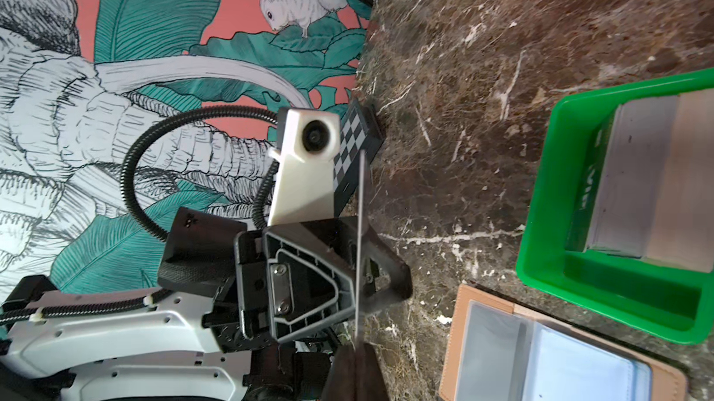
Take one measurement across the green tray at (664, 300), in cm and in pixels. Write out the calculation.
True span ≈ 13.0 cm
Edges: (610, 317), (659, 79)
Apparent span = √((659 − 610)² + (317 − 79)²) = 243 px
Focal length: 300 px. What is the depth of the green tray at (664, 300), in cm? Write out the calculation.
Distance from the camera = focal length × true span ÷ apparent span = 300 × 13.0 ÷ 243 = 16.0 cm
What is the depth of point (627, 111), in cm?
17.6
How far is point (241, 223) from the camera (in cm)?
26.9
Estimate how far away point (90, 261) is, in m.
0.594
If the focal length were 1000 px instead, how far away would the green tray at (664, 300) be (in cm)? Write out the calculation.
Distance from the camera = focal length × true span ÷ apparent span = 1000 × 13.0 ÷ 243 = 53.5 cm
